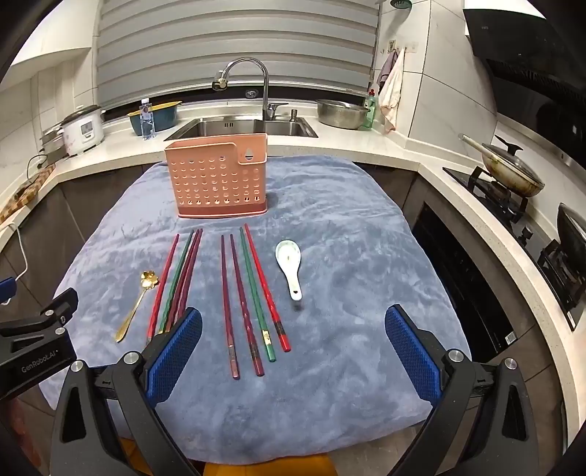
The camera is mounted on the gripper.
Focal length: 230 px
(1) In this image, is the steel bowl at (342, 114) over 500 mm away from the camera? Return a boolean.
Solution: true
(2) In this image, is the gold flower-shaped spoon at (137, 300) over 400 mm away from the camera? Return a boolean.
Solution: false
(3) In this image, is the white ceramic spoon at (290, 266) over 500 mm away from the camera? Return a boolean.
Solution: false
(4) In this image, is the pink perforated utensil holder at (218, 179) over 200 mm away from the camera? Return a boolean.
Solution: true
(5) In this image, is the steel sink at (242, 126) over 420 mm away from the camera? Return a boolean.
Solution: true
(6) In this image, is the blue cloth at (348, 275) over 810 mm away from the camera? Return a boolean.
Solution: false
